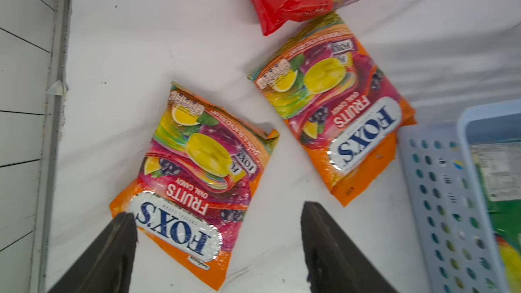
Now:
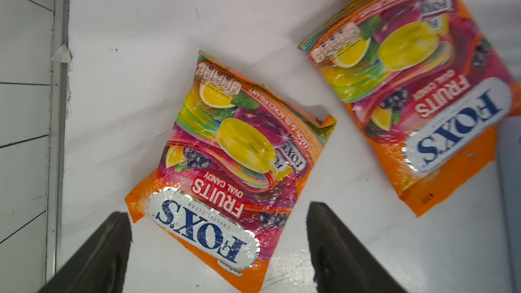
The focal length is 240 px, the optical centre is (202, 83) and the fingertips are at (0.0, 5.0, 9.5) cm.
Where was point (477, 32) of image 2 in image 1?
[372, 64]
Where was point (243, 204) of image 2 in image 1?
[208, 203]
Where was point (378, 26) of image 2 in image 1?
[302, 61]
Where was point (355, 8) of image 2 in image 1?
[287, 48]
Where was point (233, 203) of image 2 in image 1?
[199, 203]
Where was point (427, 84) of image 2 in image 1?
[340, 103]
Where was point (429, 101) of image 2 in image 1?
[343, 115]
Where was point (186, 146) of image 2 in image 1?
[161, 157]
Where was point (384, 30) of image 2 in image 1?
[307, 64]
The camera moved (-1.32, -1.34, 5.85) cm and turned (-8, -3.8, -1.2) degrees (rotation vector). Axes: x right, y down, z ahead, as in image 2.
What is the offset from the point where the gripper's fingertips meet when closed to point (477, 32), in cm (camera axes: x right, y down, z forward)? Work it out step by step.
Same point in image 1: (372, 64)
Lens distortion: small
With the camera's turn undone = (372, 64) rotated by (8, 3.8, 1.2) degrees = (402, 32)
Shift in x = 402 - 477 = -75 px
Pixels from centre = 402 - 202 = 200 px
Depth = (focal length · move right - pixels from centre · move ahead) / shift = (240 · (-1.32) - 200 · 5.85) / (-75) = (-316.8 - 1170) / (-75) = -1486.8 / (-75) = 19.8 cm
Right of the camera ≈ 22.8 cm
Down from the camera ≈ -4.0 cm
Offset = (right, down, depth) - fingertips = (22.8, -4.0, 19.8) - (0.0, 5.0, 9.5) = (22.8, -9.0, 10.3) cm
Between the fingers? no
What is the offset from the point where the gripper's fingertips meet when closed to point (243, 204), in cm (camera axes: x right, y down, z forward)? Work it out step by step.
Same point in image 1: (208, 203)
Lens distortion: small
With the camera's turn undone = (208, 203) rotated by (8, 3.8, 1.2) degrees = (221, 164)
Shift in y = 164 - 204 = -40 px
Pixels from centre = 164 - 83 = 81 px
Depth = (focal length · move down - pixels from centre · move ahead) / shift = (240 · (-1.34) - 81 · 5.85) / (-40) = (-321.6 - 473.85) / (-40) = -795.45 / (-40) = 19.9 cm
Right of the camera ≈ 3.4 cm
Down from the camera ≈ 9.4 cm
Offset = (right, down, depth) - fingertips = (3.4, 9.4, 19.9) - (0.0, 5.0, 9.5) = (3.4, 4.4, 10.4) cm
Between the fingers? no
